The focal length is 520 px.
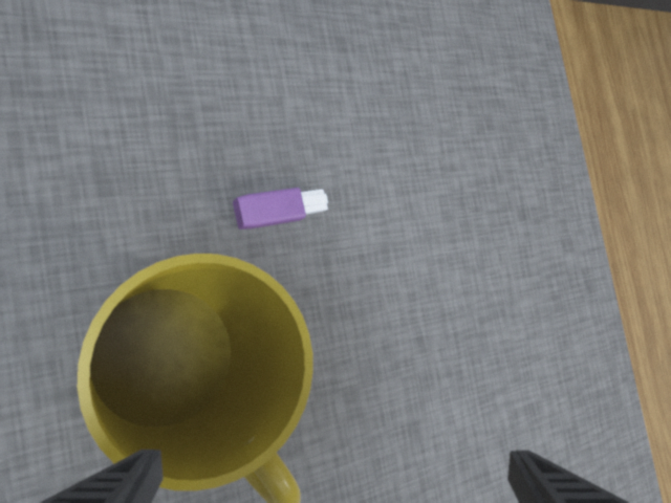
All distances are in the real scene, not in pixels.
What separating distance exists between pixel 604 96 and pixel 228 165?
1402 millimetres

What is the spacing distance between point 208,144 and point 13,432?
164 millimetres

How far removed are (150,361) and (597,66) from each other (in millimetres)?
1499

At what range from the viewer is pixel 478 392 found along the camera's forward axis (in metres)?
0.33

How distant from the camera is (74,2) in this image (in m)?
0.26

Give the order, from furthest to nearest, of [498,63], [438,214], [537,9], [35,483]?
[537,9], [498,63], [438,214], [35,483]

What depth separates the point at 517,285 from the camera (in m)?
0.36

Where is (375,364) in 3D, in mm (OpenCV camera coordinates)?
(24, 66, 305)

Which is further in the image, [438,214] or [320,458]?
[438,214]

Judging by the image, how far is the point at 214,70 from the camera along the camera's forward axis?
289 millimetres

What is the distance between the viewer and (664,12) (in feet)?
5.16

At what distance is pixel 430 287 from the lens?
33.0 cm

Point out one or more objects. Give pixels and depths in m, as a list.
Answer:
- mug (199, 373): 0.258 m
- plug (277, 206): 0.280 m

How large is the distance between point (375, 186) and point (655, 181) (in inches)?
55.48

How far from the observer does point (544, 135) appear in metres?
0.40

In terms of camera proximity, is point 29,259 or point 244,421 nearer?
point 244,421

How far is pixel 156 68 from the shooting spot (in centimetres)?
27.6

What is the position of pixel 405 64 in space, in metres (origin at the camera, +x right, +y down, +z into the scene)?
(0.047, -0.126, 0.348)
